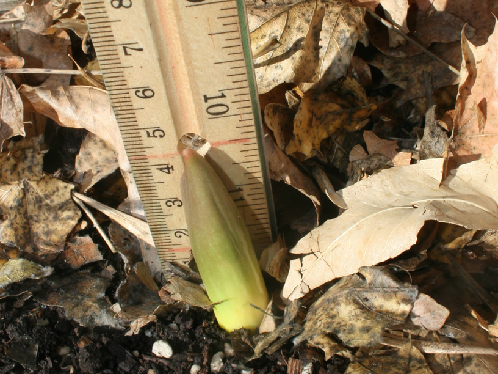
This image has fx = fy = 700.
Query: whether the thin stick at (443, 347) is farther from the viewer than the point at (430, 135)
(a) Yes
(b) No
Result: b
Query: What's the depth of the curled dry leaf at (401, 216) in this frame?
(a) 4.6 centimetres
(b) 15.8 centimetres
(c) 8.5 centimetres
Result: b
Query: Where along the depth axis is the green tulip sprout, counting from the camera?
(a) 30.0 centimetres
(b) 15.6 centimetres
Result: b
